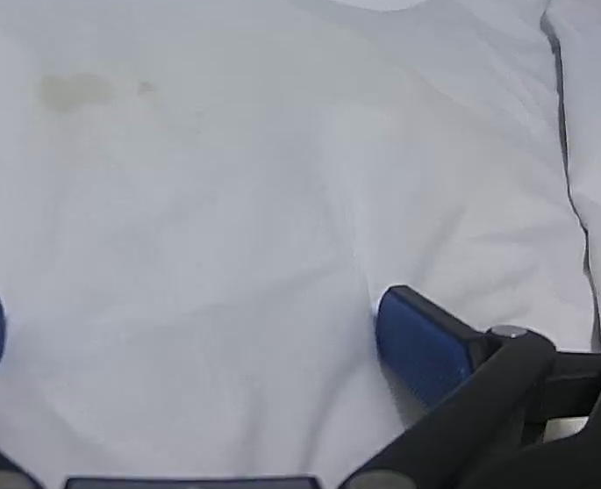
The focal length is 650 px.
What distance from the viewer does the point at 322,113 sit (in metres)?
0.225

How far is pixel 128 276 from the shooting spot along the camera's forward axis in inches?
6.22

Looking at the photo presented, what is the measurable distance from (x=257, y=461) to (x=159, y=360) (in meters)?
0.033

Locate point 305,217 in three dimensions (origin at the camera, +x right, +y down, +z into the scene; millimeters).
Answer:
(2, -8, 185)

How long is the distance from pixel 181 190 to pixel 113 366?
0.213ft

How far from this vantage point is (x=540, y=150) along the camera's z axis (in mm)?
274

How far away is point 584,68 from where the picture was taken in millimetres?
343

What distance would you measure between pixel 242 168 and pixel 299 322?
63 millimetres

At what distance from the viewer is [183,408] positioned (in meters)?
0.133

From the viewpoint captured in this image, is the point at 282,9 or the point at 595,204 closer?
the point at 595,204

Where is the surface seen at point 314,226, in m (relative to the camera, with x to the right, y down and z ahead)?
(0.004, -0.005, 0.182)

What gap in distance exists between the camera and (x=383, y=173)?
0.202m

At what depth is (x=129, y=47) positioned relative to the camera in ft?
0.787

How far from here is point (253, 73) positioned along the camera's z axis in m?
0.243

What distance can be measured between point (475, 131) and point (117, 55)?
0.466 ft

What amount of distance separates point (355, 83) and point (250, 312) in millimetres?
126

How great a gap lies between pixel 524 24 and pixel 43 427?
37.9 centimetres

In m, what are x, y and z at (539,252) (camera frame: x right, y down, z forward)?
(0.076, 0.004, 0.199)

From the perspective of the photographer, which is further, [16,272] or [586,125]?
[586,125]

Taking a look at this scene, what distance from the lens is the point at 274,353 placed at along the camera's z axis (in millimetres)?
148

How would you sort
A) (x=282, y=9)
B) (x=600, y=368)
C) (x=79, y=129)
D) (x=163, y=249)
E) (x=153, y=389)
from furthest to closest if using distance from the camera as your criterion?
(x=282, y=9)
(x=79, y=129)
(x=163, y=249)
(x=153, y=389)
(x=600, y=368)

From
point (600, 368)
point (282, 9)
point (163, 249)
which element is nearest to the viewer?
point (600, 368)

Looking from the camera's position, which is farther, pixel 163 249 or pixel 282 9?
pixel 282 9
